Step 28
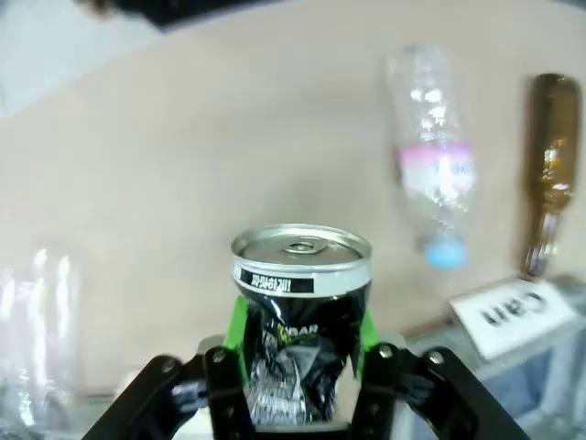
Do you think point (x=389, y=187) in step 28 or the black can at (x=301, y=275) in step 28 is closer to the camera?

black can at (x=301, y=275) in step 28

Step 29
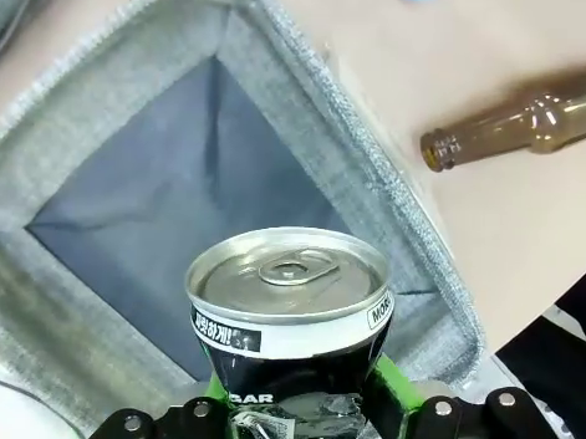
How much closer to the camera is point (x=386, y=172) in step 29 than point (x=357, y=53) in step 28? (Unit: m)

0.036

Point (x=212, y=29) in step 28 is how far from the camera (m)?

0.237

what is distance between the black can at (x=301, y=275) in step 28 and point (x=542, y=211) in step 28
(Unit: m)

0.252

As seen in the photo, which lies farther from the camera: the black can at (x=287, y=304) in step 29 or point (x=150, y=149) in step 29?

point (x=150, y=149) in step 29

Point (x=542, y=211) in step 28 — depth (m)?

0.237

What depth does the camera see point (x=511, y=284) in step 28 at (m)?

0.274

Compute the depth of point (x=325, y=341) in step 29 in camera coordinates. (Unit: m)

0.113

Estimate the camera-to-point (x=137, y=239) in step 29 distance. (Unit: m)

0.272

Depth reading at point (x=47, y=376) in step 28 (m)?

0.298

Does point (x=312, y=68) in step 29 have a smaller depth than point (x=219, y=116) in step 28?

Yes

